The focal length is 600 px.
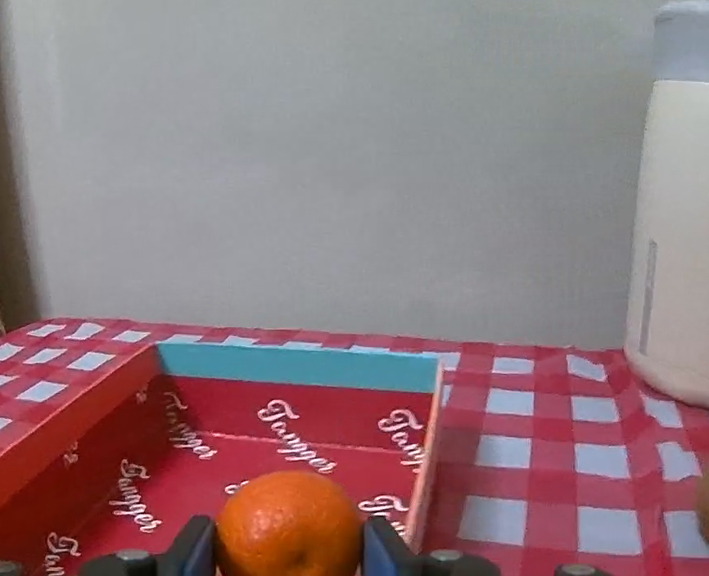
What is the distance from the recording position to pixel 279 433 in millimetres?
337

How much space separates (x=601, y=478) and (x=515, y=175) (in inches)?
11.05

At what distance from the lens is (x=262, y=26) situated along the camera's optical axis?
0.523 m

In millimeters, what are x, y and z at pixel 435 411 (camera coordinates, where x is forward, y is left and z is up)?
(248, -34, -50)

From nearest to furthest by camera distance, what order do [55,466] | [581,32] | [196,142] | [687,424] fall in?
1. [55,466]
2. [687,424]
3. [581,32]
4. [196,142]

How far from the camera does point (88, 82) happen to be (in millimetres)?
585

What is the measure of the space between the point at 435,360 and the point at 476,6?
326mm

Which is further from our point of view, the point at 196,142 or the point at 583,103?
the point at 196,142

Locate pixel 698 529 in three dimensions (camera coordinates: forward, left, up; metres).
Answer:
(0.243, -0.169, -0.107)

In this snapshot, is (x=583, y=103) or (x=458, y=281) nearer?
(x=583, y=103)

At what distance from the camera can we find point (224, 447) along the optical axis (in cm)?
33.1

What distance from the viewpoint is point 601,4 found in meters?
0.439

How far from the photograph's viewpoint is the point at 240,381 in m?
0.337

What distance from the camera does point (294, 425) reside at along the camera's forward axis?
33.5 cm

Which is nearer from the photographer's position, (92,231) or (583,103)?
(583,103)

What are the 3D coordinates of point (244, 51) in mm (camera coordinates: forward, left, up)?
(534, 96, 223)

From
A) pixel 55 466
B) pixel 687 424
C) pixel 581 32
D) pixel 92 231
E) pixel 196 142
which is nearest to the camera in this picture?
pixel 55 466

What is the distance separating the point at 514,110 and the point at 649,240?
16.9cm

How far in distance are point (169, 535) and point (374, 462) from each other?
116 mm

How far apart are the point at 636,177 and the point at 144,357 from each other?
1.322 feet

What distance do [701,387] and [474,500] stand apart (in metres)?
0.192

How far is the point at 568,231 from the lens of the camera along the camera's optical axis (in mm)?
496

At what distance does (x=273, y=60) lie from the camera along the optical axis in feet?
1.736
